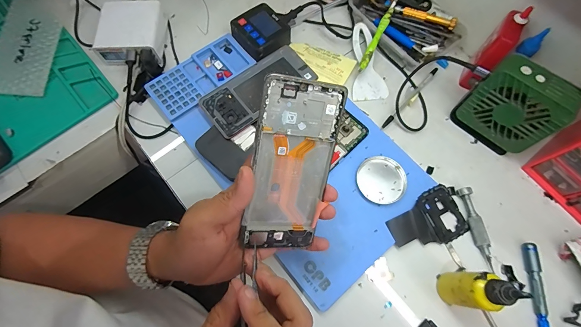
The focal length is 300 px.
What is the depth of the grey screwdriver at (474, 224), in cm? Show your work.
Opposite edges: (462, 187), (493, 272)
True span parallel to the image plane ≈ 11.3 cm
Span in the image = √((493 − 462)² + (272 − 187)²) = 90 px
Depth = focal length × true span / span in the image = 300 × 11.3 / 90 = 37.7 cm
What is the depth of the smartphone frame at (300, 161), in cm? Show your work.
Opposite edges: (306, 79), (277, 248)
True span parallel to the image plane ≈ 15.7 cm
Span in the image = √((306 − 277)² + (248 − 79)²) = 171 px
Depth = focal length × true span / span in the image = 300 × 15.7 / 171 = 27.5 cm
